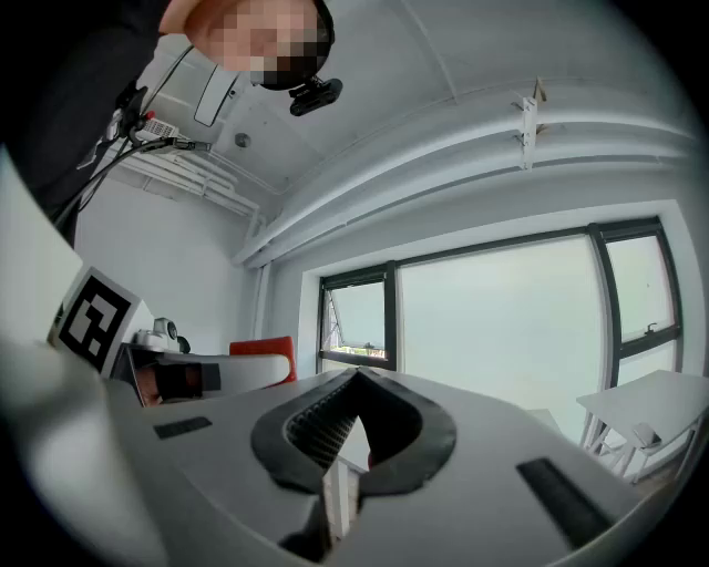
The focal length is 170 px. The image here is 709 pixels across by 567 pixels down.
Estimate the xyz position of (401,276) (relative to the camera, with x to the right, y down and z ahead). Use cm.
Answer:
(38.9, -6.8, 141.8)

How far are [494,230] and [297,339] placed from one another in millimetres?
1842

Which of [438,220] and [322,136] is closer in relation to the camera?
[438,220]

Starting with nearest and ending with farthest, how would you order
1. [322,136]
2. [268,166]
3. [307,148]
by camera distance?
[322,136]
[307,148]
[268,166]

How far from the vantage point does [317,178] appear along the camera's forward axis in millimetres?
1699

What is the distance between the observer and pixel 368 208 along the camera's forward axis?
102.7 centimetres

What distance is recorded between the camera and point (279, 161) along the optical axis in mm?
1781

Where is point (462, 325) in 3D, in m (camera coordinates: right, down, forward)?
(0.756, 0.292, 1.065)

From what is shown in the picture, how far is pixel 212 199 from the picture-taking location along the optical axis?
1660 millimetres

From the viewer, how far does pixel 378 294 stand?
5.176ft

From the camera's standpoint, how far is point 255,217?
6.531 ft

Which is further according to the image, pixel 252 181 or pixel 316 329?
pixel 252 181

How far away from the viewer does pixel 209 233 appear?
5.749 feet

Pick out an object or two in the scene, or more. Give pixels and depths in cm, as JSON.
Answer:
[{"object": "red meat", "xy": [265, 349], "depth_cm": 13.6}]

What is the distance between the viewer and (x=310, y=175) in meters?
1.944

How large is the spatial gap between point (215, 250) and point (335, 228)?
1.741 metres

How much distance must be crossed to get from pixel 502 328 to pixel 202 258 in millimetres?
3099

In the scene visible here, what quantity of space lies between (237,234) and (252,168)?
947 mm
